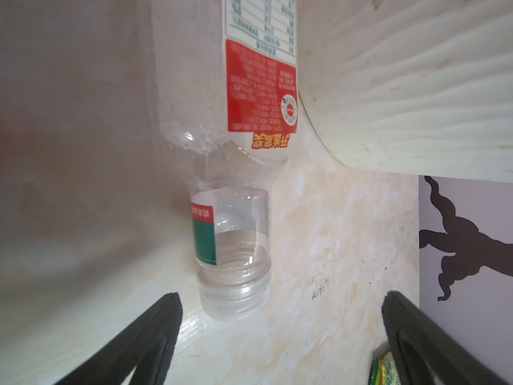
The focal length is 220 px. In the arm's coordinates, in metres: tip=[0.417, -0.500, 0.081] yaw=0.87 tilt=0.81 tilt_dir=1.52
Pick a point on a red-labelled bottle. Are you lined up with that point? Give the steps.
Red-labelled bottle: at (258, 83)
Spot straight below the gripper: (251, 289)
Offset right in the image ≈ -0.011 m, ignoring height (the point only appears right of the landing spot because of the viewpoint)
Offset up in the image ≈ 0.089 m
Image right, in the arm's axes = (cos(yaw), sin(yaw)) = (cos(0.87), sin(0.87)) = (0.645, 0.764)
Image up, in the arm's axes = (-sin(yaw), cos(yaw)) = (-0.764, 0.645)
Move = offset right * image right + offset up * image up = -0.011 * (0.645, 0.764) + 0.089 * (-0.764, 0.645) = (-0.075, 0.049) m
New position = tip + move = (0.417, -0.500) + (-0.075, 0.049) = (0.342, -0.451) m
Distance to move = sqrt((-0.075)^2 + 0.049^2) = 0.090 m
Lined up (within 0.02 m)? 0.090 >= 0.02, so no
